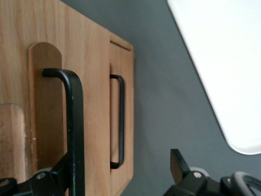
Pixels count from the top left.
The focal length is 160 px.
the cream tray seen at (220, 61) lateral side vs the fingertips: Right.
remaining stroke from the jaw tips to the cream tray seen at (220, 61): 17.6 centimetres.
